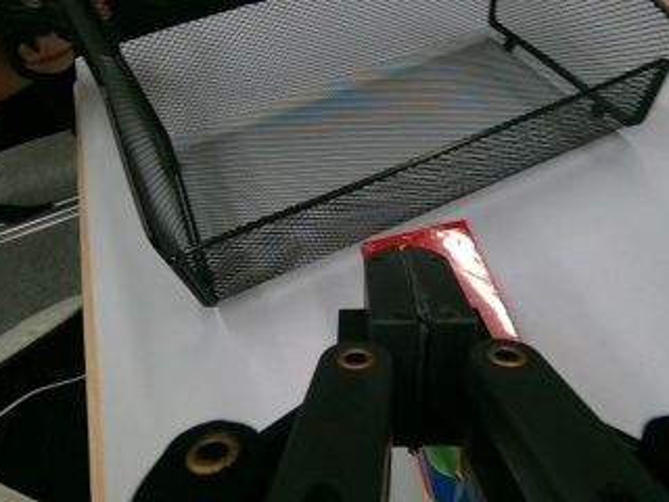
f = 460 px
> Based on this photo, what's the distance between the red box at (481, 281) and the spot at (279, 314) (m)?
0.120
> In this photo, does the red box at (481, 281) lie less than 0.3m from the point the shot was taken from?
Yep
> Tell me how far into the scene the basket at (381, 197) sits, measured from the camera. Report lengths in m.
0.243
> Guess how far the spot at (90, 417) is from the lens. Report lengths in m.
0.245
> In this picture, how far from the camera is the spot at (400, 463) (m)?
0.204
